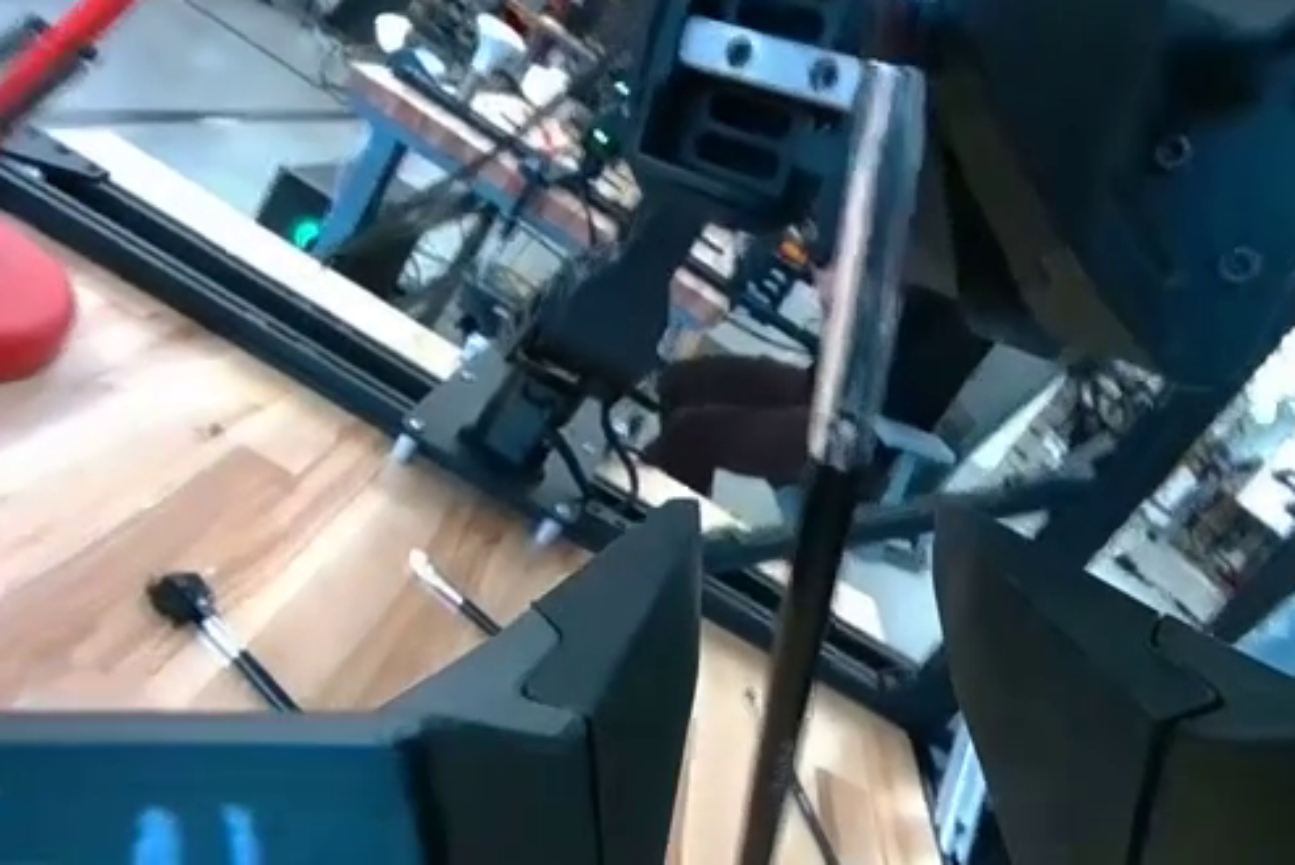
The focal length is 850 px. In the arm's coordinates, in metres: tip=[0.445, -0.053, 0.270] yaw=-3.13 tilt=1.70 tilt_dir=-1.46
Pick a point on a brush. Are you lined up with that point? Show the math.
Brush: pixel (836, 419)
Spot straight below the gripper: (836, 549)
Error right in the picture ≈ -0.013 m
Error up in the picture ≈ -0.016 m, after correcting for the viewing angle (in raw pixels, the point is above the landing spot)
Picture right, in the arm's axes = (cos(yaw), sin(yaw)) = (cos(-3.13), sin(-3.13)) = (-1.000, -0.012)
Picture up, in the arm's axes = (-sin(yaw), cos(yaw)) = (0.012, -1.000)
Move = error right × picture right + error up × picture up = -0.013 × (-1.000, -0.012) + (-0.016) × (0.012, -1.000) = (0.013, 0.016) m
Target = tip + move = (0.445, -0.053) + (0.013, 0.016) = (0.458, -0.037) m
Distance to move = √(0.013² + 0.016²) = 0.021 m
Lined up (within 0.02 m)? 0.021 ≥ 0.02, so no
